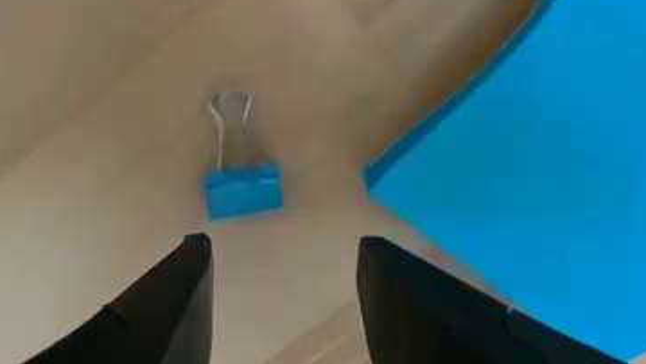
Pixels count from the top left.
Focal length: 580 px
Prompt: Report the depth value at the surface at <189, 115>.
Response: 4.4 inches

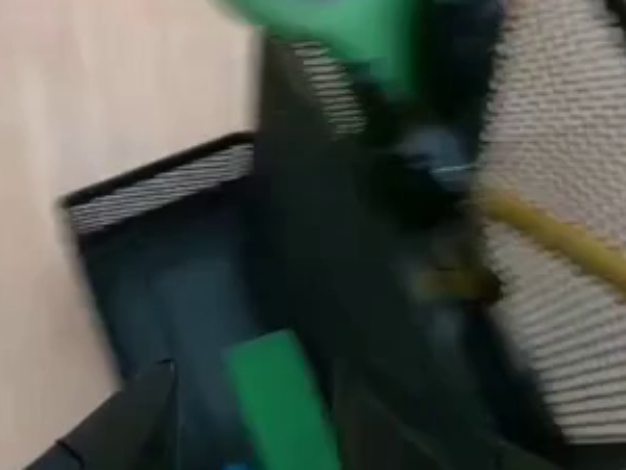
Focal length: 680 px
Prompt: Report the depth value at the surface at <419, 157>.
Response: 5.1 inches

